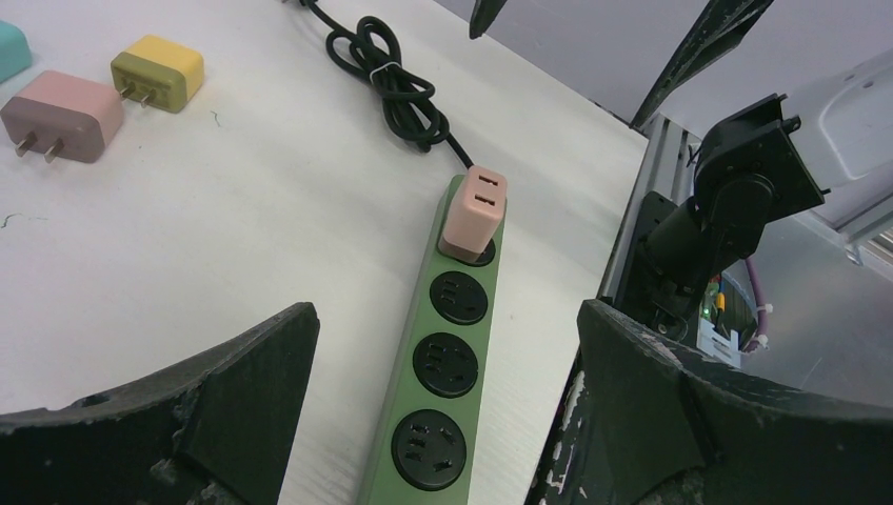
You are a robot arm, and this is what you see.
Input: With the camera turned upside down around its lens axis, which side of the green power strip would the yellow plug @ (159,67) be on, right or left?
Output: right
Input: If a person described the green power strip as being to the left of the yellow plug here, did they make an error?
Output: yes
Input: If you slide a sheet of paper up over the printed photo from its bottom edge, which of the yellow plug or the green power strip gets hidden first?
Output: the green power strip
